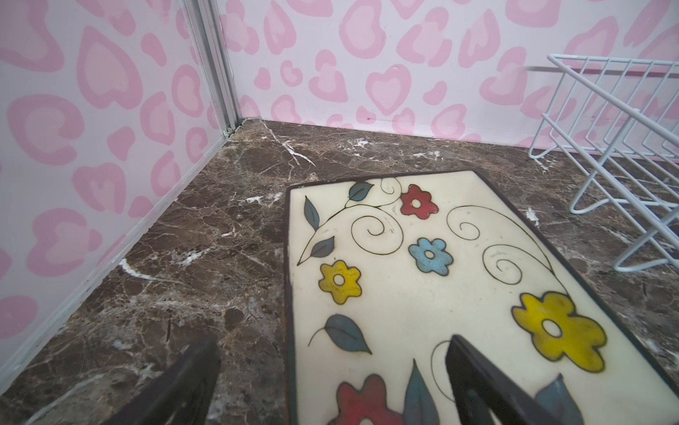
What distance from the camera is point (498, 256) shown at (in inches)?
7.69

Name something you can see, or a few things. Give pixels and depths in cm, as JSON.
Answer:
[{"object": "rack", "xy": [588, 59], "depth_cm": 32.8}]

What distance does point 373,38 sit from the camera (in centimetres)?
35.9

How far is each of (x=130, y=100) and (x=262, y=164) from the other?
167mm

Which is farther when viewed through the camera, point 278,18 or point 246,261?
point 278,18

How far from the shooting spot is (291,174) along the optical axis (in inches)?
12.80

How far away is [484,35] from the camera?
336 millimetres

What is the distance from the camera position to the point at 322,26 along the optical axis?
1.182ft

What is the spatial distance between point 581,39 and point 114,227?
64.9 cm

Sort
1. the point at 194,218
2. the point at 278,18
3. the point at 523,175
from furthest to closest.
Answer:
the point at 278,18
the point at 523,175
the point at 194,218

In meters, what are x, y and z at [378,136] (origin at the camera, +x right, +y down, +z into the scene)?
(0.078, -0.118, 0.398)

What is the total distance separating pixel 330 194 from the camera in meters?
0.24

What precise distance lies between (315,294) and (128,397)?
140 mm

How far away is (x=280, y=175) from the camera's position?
12.71 inches

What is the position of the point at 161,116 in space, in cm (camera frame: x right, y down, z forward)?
(-23.9, -12.6, 33.4)

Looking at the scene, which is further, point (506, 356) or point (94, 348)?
point (94, 348)

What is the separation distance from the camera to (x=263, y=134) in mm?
398

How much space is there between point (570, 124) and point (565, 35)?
132 millimetres
